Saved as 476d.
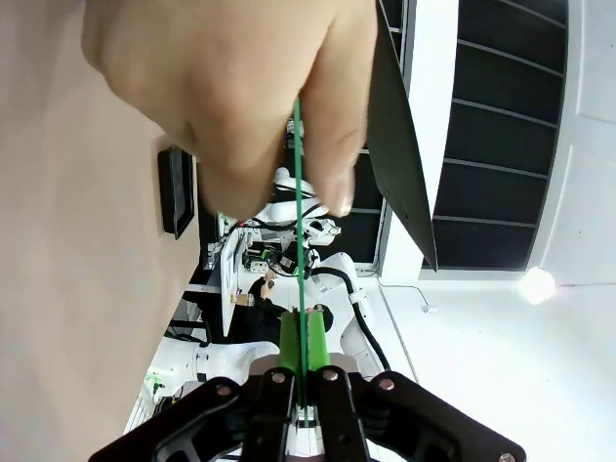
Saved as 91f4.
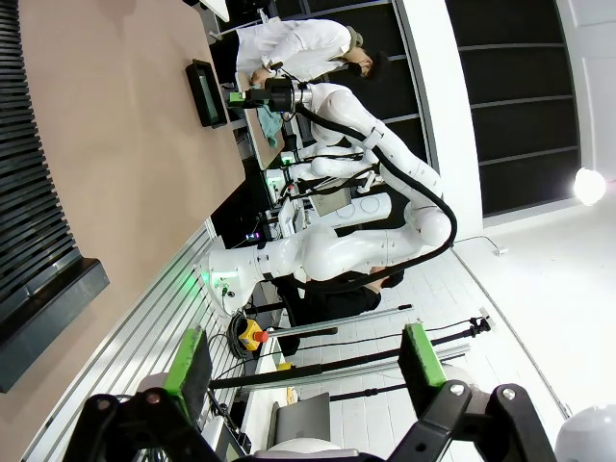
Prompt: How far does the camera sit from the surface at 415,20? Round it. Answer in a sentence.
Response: The surface at 415,20 has a depth from the camera of 3.9 m.

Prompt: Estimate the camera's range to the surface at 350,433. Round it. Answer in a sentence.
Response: The surface at 350,433 is at a depth of 2.6 m.

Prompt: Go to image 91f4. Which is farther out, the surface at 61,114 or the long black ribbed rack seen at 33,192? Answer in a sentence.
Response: In terms of distance to the camera, between the surface at 61,114 and the long black ribbed rack seen at 33,192 the larger belongs to the surface at 61,114.

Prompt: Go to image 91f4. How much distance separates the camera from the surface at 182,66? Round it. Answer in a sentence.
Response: The estimated depth of the surface at 182,66 from the camera is 0.7 m.

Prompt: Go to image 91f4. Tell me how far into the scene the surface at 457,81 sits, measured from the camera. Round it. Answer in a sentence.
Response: The surface at 457,81 appears at a camera distance of 4.3 m.

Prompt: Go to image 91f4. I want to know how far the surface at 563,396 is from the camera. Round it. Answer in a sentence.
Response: The depth of the surface at 563,396 is 2.2 m.

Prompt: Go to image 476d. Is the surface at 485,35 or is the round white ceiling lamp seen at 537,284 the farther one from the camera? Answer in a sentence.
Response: Seen from the camera, of the surface at 485,35 and the round white ceiling lamp seen at 537,284 the further one is the surface at 485,35.

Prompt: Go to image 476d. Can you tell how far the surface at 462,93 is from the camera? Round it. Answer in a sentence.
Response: Judging by eye, the surface at 462,93 is 4.5 m from the camera.

